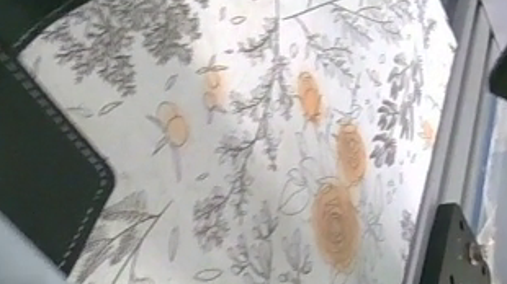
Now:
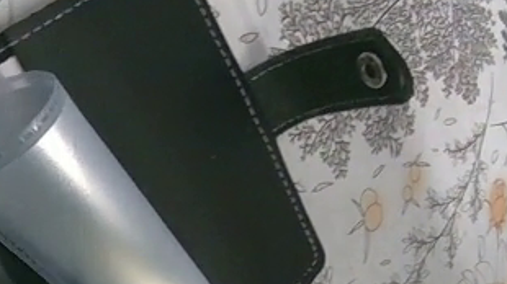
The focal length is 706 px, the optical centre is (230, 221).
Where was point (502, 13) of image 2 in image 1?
out of view
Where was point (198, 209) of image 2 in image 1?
out of view
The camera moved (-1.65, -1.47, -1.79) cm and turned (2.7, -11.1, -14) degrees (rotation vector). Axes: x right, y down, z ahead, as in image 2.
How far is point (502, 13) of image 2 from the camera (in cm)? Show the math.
Same point in image 1: out of view, so can't triangulate
Depth ≈ 30.6 cm
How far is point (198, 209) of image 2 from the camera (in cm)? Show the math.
Same point in image 1: out of view, so can't triangulate
Depth ≈ 18.0 cm
